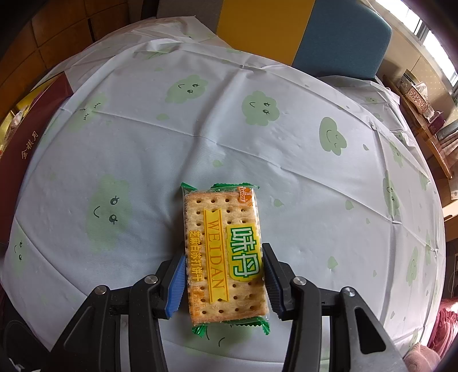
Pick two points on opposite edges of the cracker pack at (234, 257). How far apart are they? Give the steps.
True size ≈ 4.5 cm
Opposite edges: (186, 261), (262, 256)
Size in pixels = √((262 − 186)² + (261 − 256)²) = 76 px
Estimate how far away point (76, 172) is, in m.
0.126
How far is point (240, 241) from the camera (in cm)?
10.4
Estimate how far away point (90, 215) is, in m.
0.116
